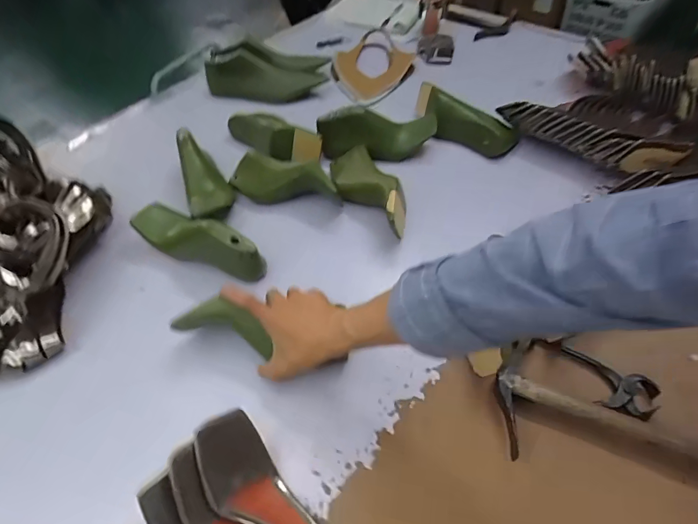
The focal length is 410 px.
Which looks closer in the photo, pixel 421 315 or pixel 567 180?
pixel 421 315

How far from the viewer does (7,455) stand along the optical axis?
525 mm

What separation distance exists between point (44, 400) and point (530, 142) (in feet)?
2.742

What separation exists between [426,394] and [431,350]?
0.158 meters

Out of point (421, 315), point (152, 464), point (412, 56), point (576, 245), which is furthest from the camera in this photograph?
point (412, 56)

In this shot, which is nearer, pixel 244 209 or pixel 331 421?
pixel 331 421

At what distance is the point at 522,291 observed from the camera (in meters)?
0.274

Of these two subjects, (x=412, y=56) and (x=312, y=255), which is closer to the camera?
(x=312, y=255)

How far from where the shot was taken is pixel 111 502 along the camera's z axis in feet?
1.842

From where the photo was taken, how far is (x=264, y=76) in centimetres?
89.1

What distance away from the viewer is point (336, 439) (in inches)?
18.00

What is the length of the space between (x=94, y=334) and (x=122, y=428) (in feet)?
0.465

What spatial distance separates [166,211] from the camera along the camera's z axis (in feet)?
2.111

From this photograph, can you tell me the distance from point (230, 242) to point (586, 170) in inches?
23.35

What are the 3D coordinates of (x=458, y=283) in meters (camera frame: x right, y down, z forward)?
(0.082, 0.016, 0.306)

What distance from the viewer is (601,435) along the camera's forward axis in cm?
43.5

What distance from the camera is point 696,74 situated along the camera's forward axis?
703mm

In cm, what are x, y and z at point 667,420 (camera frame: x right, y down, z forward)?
(37.4, 18.6, 48.0)

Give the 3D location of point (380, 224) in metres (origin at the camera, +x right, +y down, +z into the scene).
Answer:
(0.053, -0.062, 0.676)

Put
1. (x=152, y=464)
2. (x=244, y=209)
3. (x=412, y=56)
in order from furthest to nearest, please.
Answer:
1. (x=412, y=56)
2. (x=244, y=209)
3. (x=152, y=464)

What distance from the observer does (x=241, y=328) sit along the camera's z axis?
1.626ft

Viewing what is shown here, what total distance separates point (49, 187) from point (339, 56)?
0.618 m

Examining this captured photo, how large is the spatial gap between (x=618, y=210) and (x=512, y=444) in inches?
11.15
